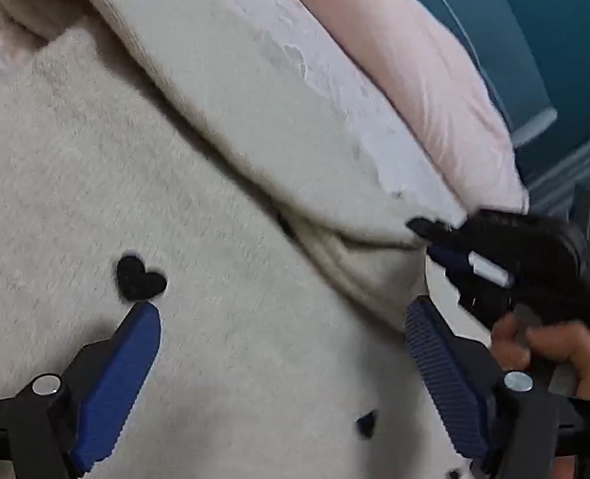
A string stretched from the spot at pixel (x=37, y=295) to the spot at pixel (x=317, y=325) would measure 16.1 centimeters.
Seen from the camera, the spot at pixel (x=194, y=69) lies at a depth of 20.5 centimeters.
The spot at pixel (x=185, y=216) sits 18.3 centimeters from the camera.
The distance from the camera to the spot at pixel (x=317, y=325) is 23.8 centimeters.
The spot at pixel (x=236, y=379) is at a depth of 17.1 centimeters.
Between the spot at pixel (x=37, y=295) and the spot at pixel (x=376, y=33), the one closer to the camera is the spot at pixel (x=37, y=295).
